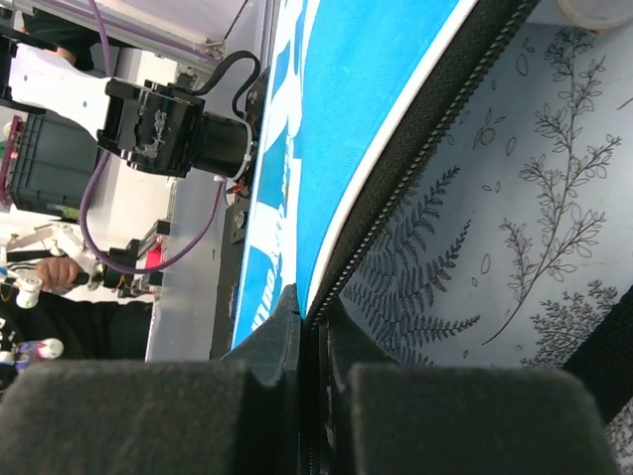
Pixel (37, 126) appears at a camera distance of 188.8 cm.
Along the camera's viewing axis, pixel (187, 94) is 37.2 cm out.
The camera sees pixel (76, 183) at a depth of 197.1 cm.
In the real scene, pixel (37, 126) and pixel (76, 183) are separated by 31.0 cm, point to point.
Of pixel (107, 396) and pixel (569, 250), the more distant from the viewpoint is pixel (569, 250).
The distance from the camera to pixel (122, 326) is 113.5 cm.
